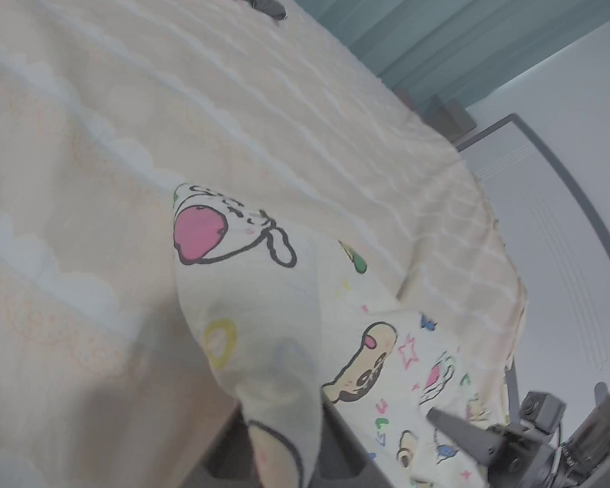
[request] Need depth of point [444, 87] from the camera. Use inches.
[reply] 49.5 inches
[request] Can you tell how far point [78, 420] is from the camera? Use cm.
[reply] 5.6 centimeters
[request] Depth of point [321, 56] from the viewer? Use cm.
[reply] 49.1 centimeters
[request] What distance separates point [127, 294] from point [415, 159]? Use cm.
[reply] 59.5 centimeters
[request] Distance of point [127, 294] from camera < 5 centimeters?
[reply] no
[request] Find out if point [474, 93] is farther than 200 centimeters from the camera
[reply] no
